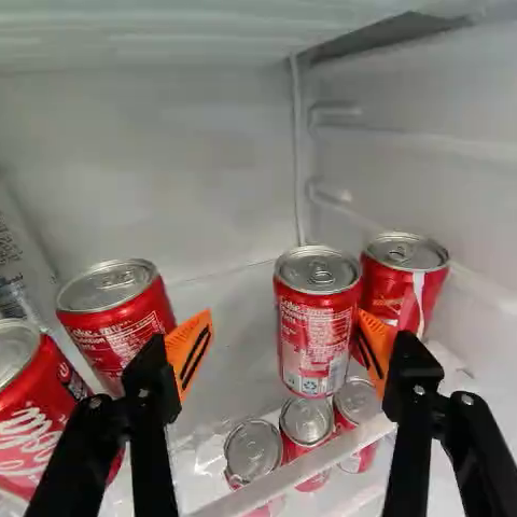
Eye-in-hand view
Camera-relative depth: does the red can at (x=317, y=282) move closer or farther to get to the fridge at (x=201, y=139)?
Farther

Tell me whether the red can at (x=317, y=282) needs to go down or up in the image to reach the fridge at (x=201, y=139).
Up

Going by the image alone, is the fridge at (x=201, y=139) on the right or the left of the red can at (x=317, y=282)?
Left

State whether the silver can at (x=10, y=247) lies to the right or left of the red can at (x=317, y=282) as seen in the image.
Left

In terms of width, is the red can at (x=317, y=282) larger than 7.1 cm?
No

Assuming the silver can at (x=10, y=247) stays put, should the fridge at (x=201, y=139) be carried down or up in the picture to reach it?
Down

